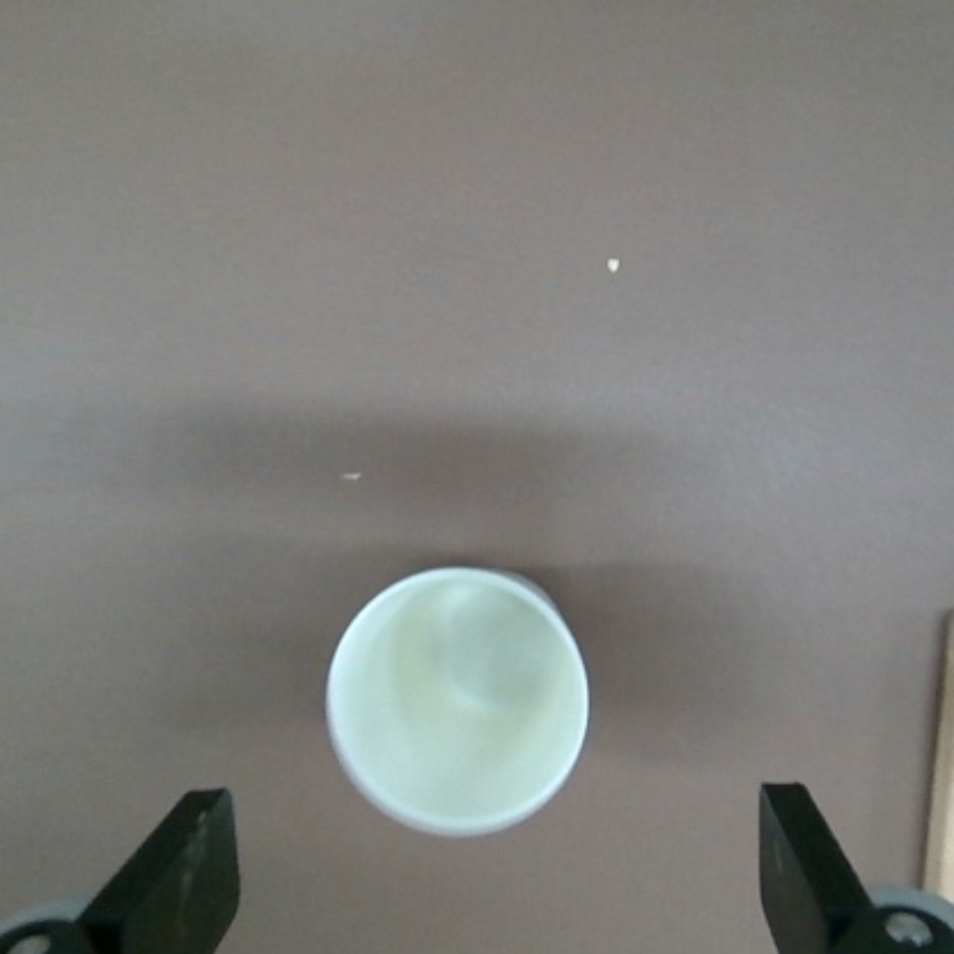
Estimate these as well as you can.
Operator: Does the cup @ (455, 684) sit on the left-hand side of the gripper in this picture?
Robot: yes
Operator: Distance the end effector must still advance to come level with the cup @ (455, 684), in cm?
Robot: 16.9 centimetres
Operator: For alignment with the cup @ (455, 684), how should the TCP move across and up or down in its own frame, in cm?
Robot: left by 2.6 centimetres, down by 3.9 centimetres
